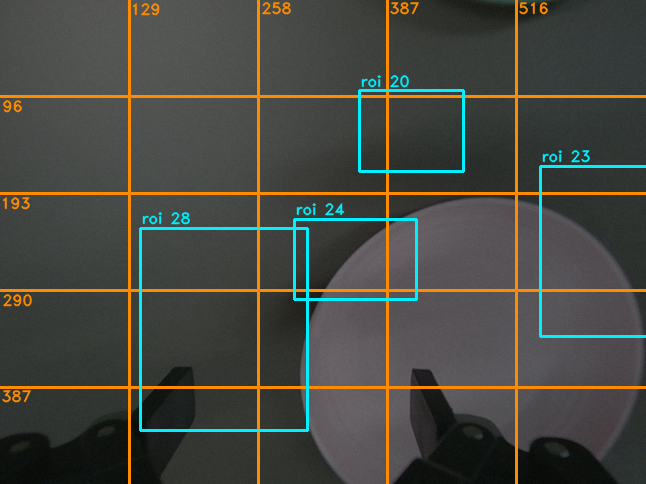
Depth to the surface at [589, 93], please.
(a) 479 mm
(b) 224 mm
(b) 224 mm
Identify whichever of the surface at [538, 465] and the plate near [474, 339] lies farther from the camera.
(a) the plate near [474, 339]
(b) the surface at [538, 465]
(a) the plate near [474, 339]
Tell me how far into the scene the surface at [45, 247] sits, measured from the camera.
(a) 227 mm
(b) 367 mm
(a) 227 mm
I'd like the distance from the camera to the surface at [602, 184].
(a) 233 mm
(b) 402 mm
(a) 233 mm
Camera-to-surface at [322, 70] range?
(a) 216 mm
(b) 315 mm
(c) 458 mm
(a) 216 mm
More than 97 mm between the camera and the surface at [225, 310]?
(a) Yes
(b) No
(a) Yes
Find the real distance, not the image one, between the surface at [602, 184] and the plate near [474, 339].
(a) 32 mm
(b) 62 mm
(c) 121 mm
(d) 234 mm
(c) 121 mm
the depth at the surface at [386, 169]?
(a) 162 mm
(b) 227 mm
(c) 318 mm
(b) 227 mm
